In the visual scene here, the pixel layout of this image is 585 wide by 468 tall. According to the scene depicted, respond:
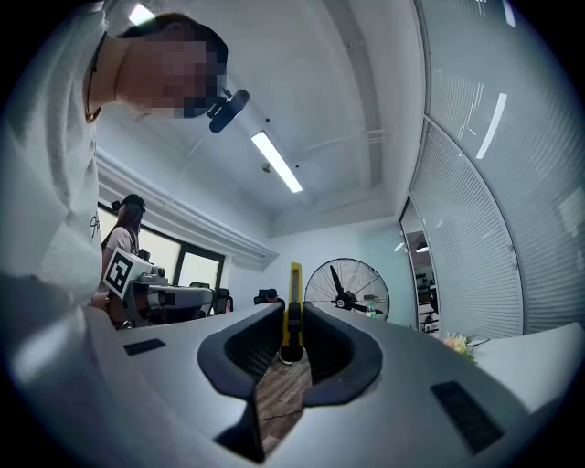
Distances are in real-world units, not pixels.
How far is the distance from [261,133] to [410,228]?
8.720 ft

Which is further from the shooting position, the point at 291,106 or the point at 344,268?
the point at 291,106

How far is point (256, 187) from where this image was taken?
302.5cm

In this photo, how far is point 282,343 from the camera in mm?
93

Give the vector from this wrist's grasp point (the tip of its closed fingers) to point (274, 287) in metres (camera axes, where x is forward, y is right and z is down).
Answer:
(2.938, -0.448, 1.149)

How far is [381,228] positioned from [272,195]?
255.5 cm

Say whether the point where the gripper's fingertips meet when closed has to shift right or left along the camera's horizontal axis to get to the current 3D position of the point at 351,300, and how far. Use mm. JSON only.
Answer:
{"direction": "right", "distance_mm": 502}

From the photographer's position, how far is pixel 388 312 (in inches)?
34.60

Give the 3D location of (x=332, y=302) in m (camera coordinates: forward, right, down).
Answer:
(1.194, 0.351, 0.625)

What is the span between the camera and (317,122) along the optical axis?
6.125 feet

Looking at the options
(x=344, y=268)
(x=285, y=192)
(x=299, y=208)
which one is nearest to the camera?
(x=344, y=268)

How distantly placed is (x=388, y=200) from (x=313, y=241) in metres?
1.927

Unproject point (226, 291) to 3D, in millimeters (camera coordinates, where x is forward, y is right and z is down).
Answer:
(2338, -1278, 1051)

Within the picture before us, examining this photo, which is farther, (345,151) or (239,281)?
(239,281)

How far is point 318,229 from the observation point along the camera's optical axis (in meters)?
3.163

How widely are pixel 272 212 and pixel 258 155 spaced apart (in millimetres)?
1817

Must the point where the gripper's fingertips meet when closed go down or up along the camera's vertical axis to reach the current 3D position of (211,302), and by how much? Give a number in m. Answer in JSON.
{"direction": "down", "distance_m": 0.054}

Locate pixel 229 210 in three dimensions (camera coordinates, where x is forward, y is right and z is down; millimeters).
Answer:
(2673, -1328, -501)

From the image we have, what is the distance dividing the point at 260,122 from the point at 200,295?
238.0 centimetres

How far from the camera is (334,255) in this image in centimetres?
273.6

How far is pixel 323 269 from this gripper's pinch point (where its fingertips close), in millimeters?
1270

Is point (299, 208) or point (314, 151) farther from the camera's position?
point (299, 208)

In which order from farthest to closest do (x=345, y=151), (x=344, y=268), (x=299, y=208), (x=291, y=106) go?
(x=299, y=208) → (x=345, y=151) → (x=291, y=106) → (x=344, y=268)

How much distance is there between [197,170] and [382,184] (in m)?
3.968

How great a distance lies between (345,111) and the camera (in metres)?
1.644

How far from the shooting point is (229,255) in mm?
2742

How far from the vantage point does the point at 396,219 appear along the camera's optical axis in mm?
2445
